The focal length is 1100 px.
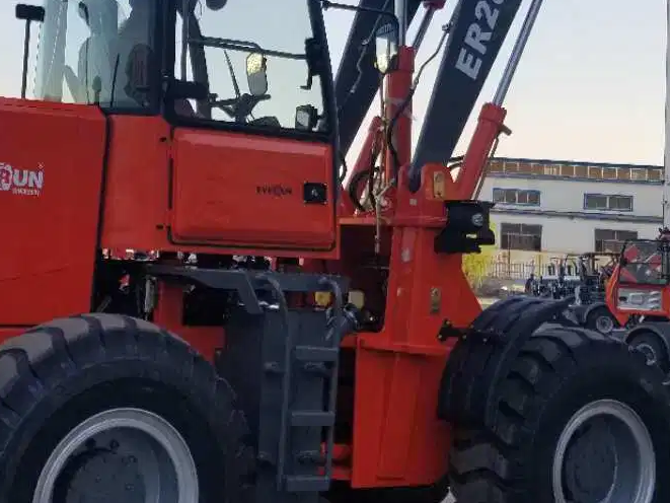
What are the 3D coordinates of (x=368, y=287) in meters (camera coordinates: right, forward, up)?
(0.17, 6.17, -0.19)

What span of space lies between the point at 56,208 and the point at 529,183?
205ft

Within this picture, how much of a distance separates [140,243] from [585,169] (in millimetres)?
64570

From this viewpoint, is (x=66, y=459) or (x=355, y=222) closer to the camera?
(x=66, y=459)

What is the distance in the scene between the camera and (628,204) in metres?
66.9

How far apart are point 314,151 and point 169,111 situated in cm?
82

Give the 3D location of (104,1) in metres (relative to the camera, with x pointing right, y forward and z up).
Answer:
(-1.05, 4.93, 1.15)

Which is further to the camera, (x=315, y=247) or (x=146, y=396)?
(x=315, y=247)

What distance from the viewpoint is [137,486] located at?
4.35 m

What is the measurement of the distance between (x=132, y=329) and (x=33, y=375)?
0.45 metres

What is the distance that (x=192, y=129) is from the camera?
4.69 meters

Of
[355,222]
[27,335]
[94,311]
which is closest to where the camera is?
[27,335]

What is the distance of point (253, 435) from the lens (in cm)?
481

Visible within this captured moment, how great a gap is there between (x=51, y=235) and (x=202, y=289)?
2.70 feet

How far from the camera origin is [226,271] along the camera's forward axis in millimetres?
4791

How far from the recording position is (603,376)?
18.5ft

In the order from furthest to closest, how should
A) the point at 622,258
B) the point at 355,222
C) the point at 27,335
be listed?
the point at 622,258, the point at 355,222, the point at 27,335

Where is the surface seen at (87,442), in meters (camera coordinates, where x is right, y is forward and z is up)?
(-0.94, 4.21, -0.73)

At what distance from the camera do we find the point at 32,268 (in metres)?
4.49

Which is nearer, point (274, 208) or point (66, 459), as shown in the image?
point (66, 459)

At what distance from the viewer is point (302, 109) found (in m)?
5.19

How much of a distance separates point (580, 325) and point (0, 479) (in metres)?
3.27

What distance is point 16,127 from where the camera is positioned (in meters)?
4.41
